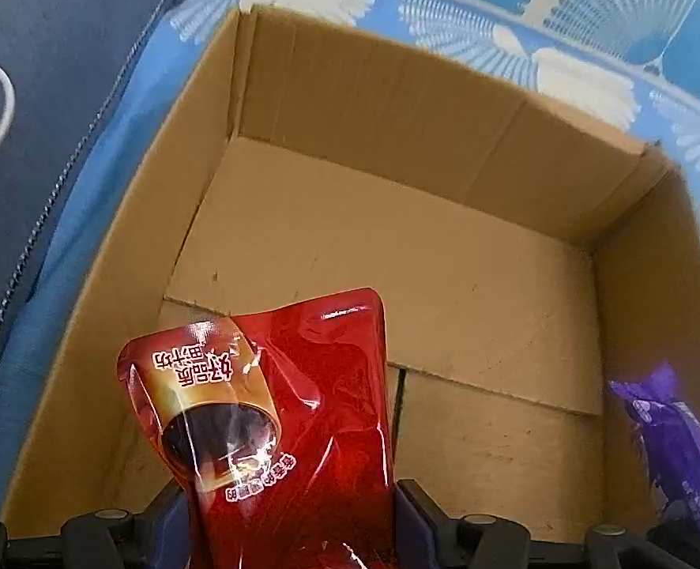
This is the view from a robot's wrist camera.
what's the real distance the surface at (431, 87) to the surface at (262, 156)
Use centimetres. Reply in plain English.
About 11.3 cm.
Please tell me the depth of the surface at (237, 262) as seen from the camera. Use centimetres. Reply in plain English.
About 31.5 cm.
Depth of the surface at (431, 87) from the viewer? Use centimetres. Reply in plain English.
Estimated at 31.5 cm.
camera to the surface at (592, 189) distance pls
Use centimetres. Reply in plain English.
Depth: 34.6 cm.
the depth at the surface at (467, 321)? Use centimetres. Reply in plain English.
Close to 33.5 cm.
